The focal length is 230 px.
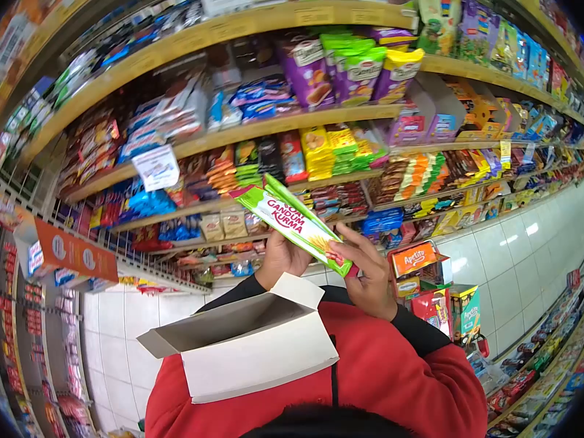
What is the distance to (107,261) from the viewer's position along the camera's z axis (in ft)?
1.633

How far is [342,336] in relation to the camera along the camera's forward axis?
245 mm

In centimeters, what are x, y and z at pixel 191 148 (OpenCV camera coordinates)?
(-19.7, -13.9, 39.6)

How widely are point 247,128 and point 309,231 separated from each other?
0.230 metres

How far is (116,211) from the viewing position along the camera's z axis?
1.870 ft

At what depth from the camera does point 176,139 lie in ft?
1.207

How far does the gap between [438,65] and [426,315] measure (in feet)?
2.200

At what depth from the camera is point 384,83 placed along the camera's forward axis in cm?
30.8

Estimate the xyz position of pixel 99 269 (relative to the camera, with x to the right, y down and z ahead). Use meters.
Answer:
(-0.548, 0.150, 0.451)

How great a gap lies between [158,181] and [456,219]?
4.767 feet

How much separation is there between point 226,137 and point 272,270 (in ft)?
0.854

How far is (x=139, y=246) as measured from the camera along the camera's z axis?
762mm

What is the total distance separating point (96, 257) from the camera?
0.456 meters

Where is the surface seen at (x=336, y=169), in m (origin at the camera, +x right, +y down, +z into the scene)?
(0.107, -0.118, 0.523)

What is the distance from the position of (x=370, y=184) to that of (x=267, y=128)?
0.439 metres

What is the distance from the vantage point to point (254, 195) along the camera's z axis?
322mm

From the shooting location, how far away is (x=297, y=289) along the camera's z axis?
209 millimetres
